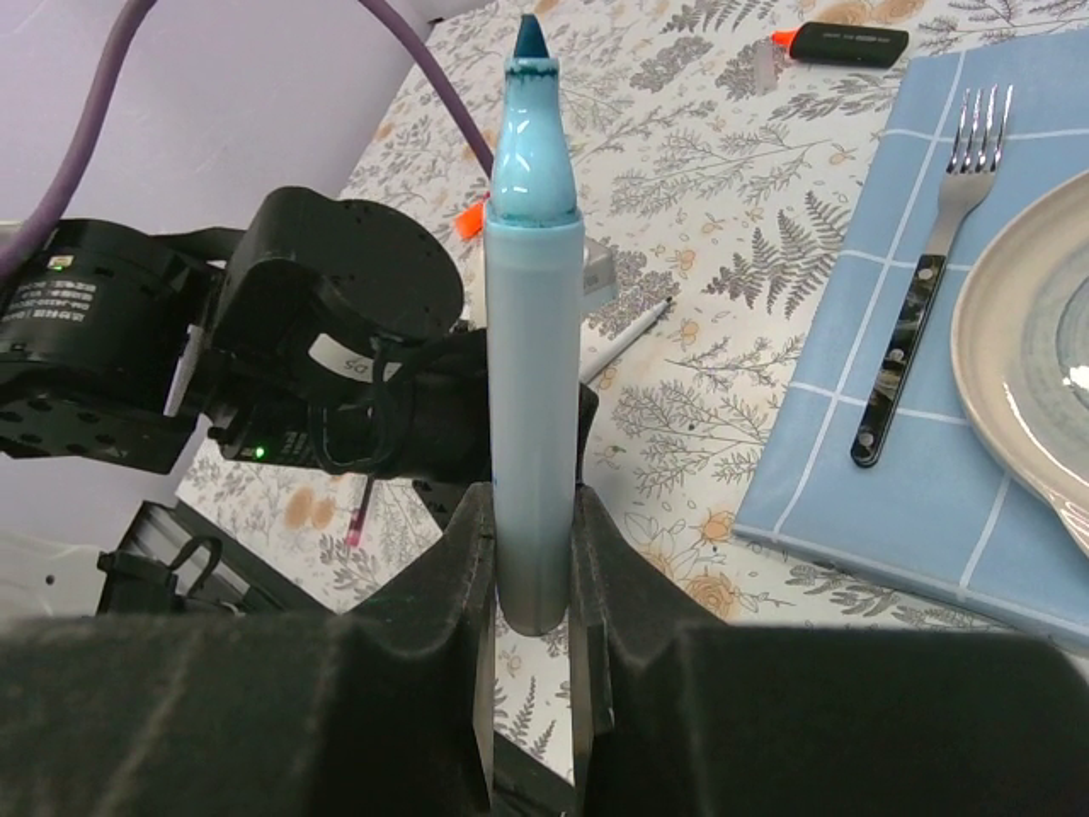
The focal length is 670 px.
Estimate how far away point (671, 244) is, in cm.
46.7
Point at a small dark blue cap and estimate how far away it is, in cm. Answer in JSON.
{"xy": [531, 46], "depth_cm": 8.6}
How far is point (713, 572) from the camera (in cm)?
34.9
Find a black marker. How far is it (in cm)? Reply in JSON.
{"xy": [829, 43], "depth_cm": 44.1}
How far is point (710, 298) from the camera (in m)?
0.426
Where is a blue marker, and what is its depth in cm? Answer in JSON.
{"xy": [535, 230], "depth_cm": 9.0}
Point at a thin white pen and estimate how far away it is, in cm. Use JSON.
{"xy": [596, 365], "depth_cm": 45.4}
